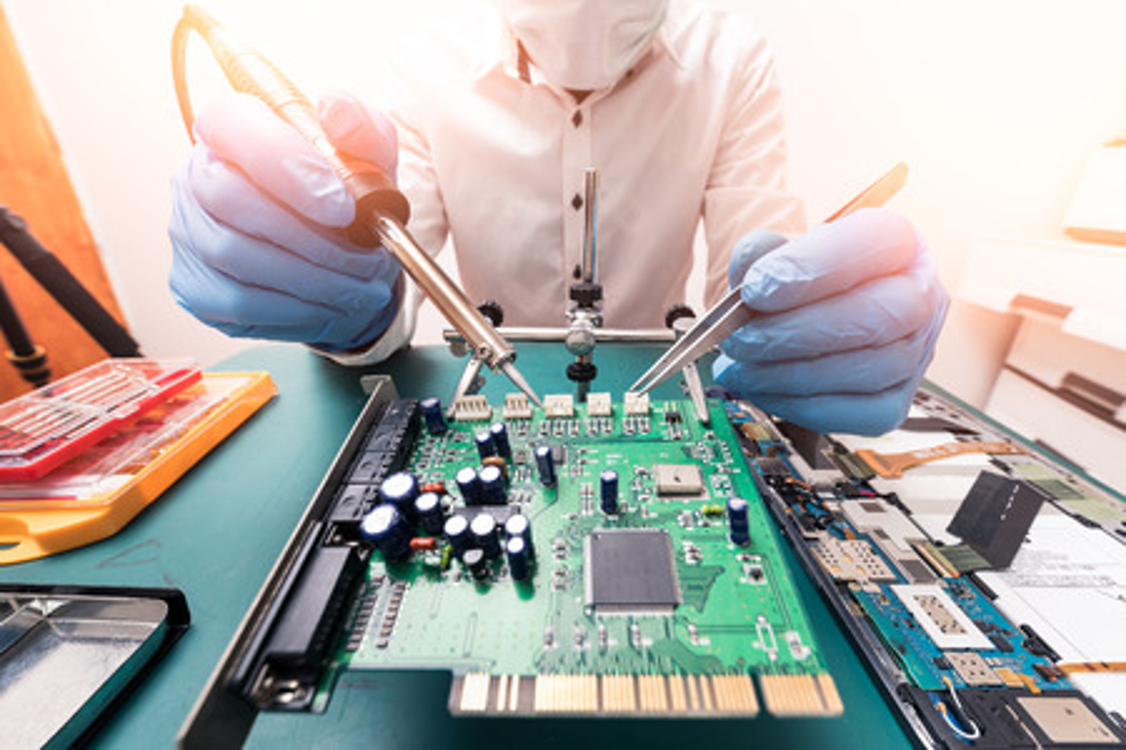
Question: Looking at this photo, what's the depth of the integrated circuit chip at [631, 573] in inches? Just the number.
Answer: 5.5

Question: Measure how far the metal tweezers at [736, 306] and point [31, 503] are from each other. Report lengths in inches. Just the number.
Answer: 9.9

Question: How far does point [789, 318] sit from the integrated circuit chip at [631, 573] in inches? Just the number.
Answer: 4.5

